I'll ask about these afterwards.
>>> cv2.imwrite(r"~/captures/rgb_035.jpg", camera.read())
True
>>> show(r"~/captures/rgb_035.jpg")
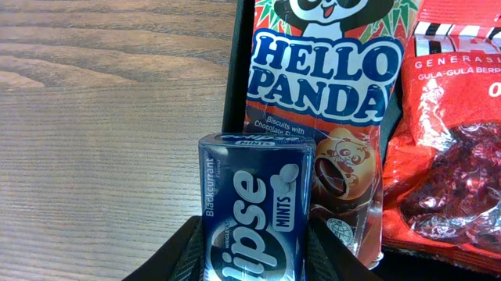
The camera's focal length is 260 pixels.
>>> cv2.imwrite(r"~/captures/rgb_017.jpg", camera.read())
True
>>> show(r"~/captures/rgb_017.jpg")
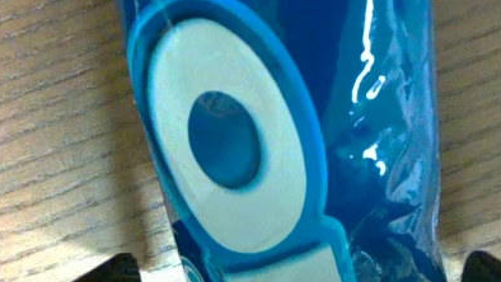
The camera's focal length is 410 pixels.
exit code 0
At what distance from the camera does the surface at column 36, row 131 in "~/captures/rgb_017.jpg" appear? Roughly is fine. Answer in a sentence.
I'd say 4 inches.
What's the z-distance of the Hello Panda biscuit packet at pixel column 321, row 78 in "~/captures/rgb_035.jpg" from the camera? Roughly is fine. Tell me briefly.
Estimated at 3 inches.
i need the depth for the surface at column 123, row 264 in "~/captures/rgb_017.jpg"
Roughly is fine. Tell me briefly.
Approximately 4 inches.
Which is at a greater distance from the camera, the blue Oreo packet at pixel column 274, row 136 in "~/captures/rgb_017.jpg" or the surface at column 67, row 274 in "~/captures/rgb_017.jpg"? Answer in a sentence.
The more distant is the surface at column 67, row 274 in "~/captures/rgb_017.jpg".
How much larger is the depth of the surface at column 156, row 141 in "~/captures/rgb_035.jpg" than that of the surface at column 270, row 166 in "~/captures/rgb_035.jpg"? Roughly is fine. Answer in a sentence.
My estimate is 5 inches.
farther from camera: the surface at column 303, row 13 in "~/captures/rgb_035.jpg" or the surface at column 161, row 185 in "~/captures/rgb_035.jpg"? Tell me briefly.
the surface at column 161, row 185 in "~/captures/rgb_035.jpg"
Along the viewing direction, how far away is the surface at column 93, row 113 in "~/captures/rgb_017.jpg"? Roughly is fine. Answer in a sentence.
It's roughly 4 inches from the lens.
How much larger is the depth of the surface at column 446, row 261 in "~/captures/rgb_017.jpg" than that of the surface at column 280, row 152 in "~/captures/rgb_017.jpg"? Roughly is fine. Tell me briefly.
By about 2 inches.
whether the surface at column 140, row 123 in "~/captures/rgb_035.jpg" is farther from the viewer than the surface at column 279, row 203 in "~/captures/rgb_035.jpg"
Yes.
